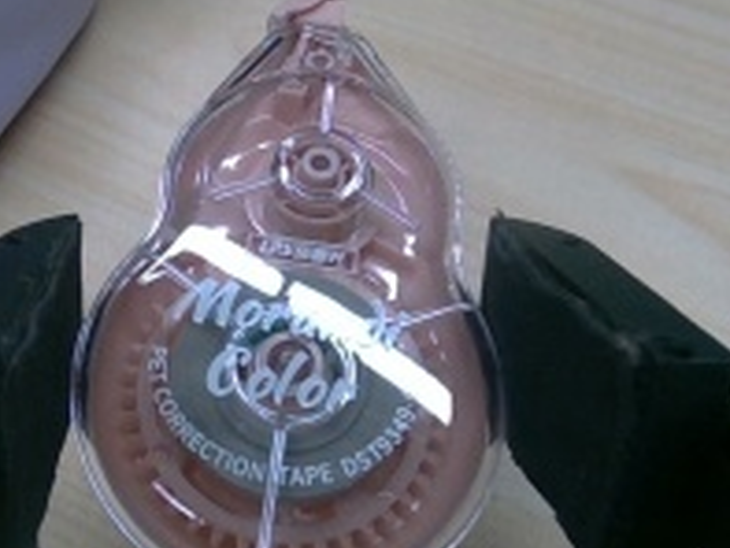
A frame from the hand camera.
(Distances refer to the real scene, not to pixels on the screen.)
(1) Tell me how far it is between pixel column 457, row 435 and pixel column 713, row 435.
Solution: 0.9 inches.
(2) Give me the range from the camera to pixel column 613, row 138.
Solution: 6.6 inches.
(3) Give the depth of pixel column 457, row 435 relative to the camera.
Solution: 3.3 inches.
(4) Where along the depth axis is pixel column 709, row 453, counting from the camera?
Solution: 3.0 inches.
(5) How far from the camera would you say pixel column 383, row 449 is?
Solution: 3.1 inches.
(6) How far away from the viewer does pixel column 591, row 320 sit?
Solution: 3.1 inches.
